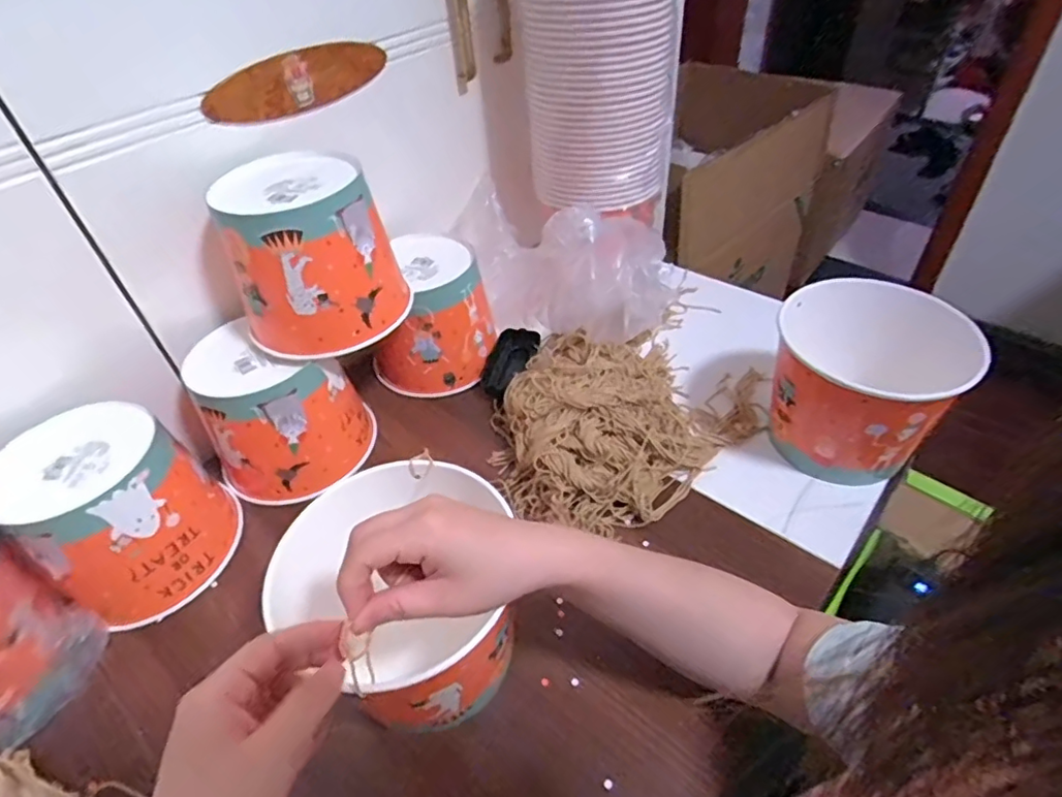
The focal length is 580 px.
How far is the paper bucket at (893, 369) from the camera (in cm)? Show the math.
Opposite edges: (774, 369), (989, 369)
Actual span ≈ 20.9 cm
Span in pixels = 989 - 774 = 215 px
Depth = focal length * actual span / span in pixels = 580 * 20.9 / 215 = 56.4 cm
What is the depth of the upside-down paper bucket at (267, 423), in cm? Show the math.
Opposite edges: (219, 326), (321, 493)
Actual span ≈ 20.4 cm
Span in pixels = sqrt((321 - 219)^2 + (493 - 326)^2) = 196 px
Depth = focal length * actual span / span in pixels = 580 * 20.4 / 196 = 60.4 cm
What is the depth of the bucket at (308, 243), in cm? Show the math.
Opposite edges: (277, 154), (345, 355)
Actual span ≈ 19.8 cm
Span in pixels = sqrt((345 - 277)^2 + (355 - 154)^2) = 212 px
Depth = focal length * actual span / span in pixels = 580 * 19.8 / 212 = 54.2 cm
